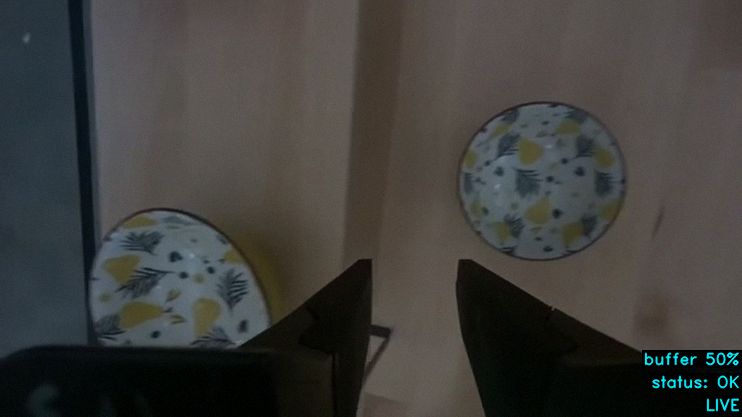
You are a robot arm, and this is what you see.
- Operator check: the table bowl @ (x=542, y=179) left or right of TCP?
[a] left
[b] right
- b
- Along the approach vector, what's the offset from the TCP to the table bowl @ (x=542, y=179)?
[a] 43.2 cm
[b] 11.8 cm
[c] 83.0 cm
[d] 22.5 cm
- d
